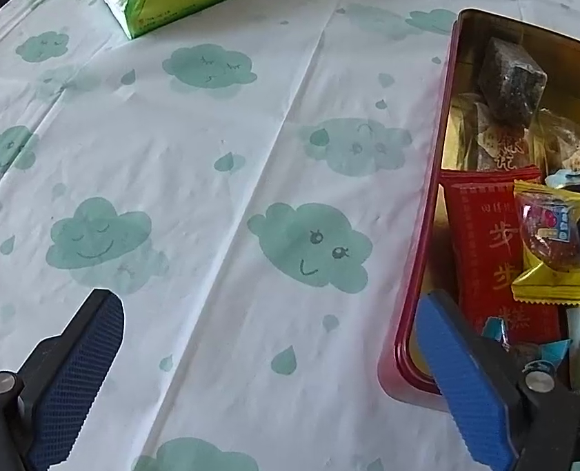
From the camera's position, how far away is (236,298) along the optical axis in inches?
8.09

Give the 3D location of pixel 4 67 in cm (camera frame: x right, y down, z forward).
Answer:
(-26.9, -14.9, 31.0)

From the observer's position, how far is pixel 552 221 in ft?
0.53

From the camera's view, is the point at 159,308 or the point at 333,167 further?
the point at 333,167

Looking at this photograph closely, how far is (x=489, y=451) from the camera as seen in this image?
0.07 meters

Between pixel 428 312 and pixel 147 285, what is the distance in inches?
5.86

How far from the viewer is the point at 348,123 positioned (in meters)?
0.25

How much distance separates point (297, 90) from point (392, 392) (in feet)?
0.63

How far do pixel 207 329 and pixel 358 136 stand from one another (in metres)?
0.14

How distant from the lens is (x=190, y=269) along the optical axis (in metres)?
0.21

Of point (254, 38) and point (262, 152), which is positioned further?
point (254, 38)

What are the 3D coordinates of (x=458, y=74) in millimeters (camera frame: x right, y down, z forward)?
(117, -107, 260)

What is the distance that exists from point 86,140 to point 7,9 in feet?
0.98

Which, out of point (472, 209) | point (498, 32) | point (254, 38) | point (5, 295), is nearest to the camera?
point (472, 209)

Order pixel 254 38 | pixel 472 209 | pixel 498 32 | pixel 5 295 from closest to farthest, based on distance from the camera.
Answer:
pixel 472 209
pixel 5 295
pixel 498 32
pixel 254 38

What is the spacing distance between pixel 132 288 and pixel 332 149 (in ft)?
0.45

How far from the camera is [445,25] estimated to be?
0.30m

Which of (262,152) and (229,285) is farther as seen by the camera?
(262,152)

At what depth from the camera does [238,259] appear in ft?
0.70

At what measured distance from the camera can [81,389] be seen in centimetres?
8.4

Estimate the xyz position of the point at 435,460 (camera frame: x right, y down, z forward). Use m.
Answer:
(0.065, 0.102, 0.164)

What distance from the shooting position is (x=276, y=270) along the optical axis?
0.21 metres

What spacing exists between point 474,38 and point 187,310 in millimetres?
246
